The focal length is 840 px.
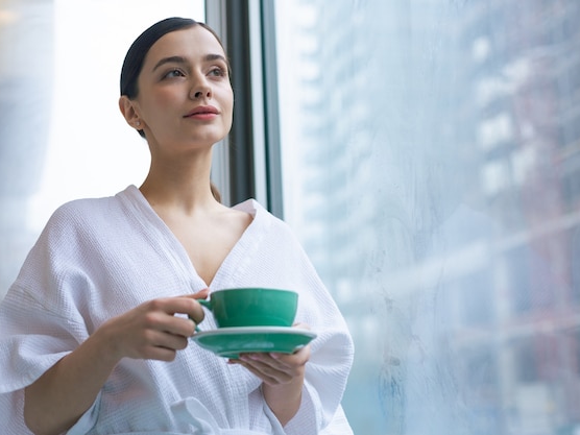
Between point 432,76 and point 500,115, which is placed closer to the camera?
point 500,115

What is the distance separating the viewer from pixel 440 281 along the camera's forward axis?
4.76ft

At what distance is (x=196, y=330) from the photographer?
1076 mm

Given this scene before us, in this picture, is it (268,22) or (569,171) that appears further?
(268,22)

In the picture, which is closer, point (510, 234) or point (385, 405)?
point (510, 234)

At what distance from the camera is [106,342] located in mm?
1118

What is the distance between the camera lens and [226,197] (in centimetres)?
238

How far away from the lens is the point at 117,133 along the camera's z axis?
241 centimetres

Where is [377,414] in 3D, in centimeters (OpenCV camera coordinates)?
(18, 41, 173)

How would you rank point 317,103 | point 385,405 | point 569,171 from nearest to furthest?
1. point 569,171
2. point 385,405
3. point 317,103

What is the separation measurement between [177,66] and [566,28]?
0.66m

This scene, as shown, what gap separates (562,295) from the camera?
110 centimetres

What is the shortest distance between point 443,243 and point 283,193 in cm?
93

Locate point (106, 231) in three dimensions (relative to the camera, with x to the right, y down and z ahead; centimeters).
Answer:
(-30, 2, 138)

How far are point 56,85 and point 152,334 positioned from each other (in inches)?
58.6

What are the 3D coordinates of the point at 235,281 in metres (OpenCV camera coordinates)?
(-0.09, 0.10, 1.38)

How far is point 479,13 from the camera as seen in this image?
132 cm

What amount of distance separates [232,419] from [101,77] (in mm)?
1401

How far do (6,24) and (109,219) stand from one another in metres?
1.14

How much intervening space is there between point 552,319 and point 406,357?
49cm

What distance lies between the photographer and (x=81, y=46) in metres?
2.40

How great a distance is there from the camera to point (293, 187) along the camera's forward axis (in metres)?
2.26

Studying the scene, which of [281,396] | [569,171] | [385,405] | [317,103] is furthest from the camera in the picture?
[317,103]
